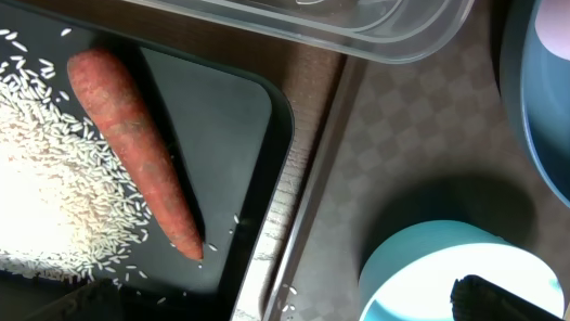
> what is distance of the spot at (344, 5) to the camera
18.1 centimetres
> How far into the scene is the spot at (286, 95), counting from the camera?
19.7 centimetres
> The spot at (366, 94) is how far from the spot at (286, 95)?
4.4 centimetres
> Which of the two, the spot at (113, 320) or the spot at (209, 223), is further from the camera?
the spot at (209, 223)
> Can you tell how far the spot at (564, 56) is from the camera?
17.3 centimetres
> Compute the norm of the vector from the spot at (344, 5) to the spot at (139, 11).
10.4 centimetres
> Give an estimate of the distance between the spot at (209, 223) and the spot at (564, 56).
21.2 centimetres
